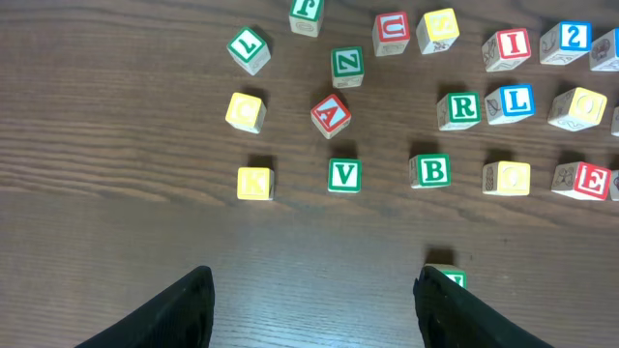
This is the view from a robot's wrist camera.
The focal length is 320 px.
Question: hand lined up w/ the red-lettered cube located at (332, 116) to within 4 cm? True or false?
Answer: True

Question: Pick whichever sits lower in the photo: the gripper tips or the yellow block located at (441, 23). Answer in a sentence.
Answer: In the photo, the gripper tips appear lower than the yellow block located at (441, 23).

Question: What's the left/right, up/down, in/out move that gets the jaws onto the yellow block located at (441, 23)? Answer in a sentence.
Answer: Shift 12.8 cm to the right, 7.0 cm up and 27.2 cm forward.

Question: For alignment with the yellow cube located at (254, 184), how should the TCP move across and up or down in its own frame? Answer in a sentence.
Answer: The alignment correction needed for the yellow cube located at (254, 184) in the tool frame is 5.4 cm to the left and 6.8 cm down.

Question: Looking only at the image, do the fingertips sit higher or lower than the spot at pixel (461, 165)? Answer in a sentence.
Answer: In the image, the fingertips appear lower than the spot at pixel (461, 165).

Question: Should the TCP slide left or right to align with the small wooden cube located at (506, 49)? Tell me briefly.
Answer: My answer: right.

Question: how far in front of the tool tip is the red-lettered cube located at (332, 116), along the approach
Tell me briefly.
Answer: 22.6 cm from the fingertips.

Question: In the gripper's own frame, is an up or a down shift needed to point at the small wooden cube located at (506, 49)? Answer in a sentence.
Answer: To aim directly at the small wooden cube located at (506, 49), the end effector must shift, in its own frame, up.

